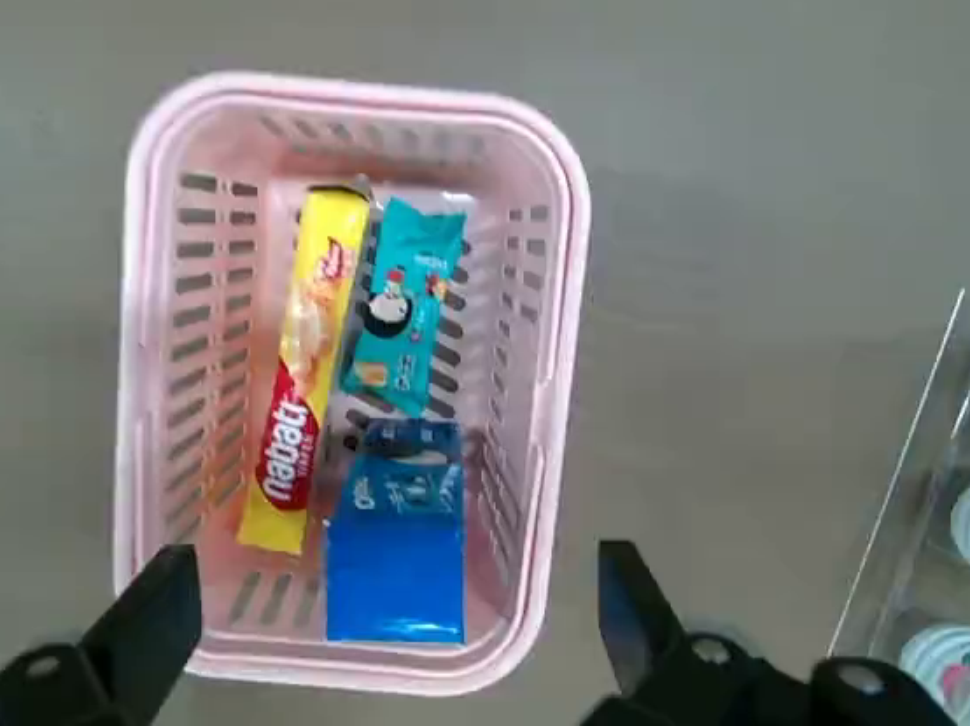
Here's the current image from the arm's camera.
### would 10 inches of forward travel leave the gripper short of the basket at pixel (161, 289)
no

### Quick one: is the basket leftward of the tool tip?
yes

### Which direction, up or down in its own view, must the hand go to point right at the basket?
up

